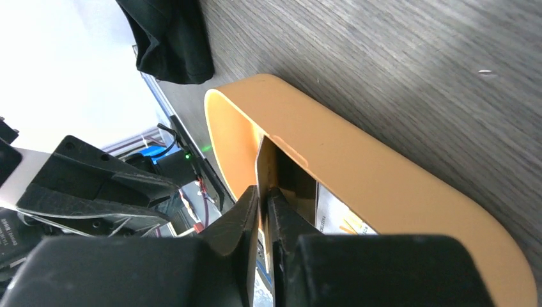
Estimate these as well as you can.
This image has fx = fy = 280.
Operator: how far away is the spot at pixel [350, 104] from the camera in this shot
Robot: about 13.5 centimeters
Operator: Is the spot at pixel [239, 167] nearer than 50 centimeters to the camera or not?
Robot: yes
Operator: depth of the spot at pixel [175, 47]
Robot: about 24.2 centimeters
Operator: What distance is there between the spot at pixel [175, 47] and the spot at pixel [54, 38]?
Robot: about 42.9 centimeters
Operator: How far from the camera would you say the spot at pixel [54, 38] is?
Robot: about 50.6 centimeters
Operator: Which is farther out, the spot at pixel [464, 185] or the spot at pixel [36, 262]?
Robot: the spot at pixel [464, 185]
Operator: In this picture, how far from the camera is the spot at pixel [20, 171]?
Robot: about 24.0 centimeters
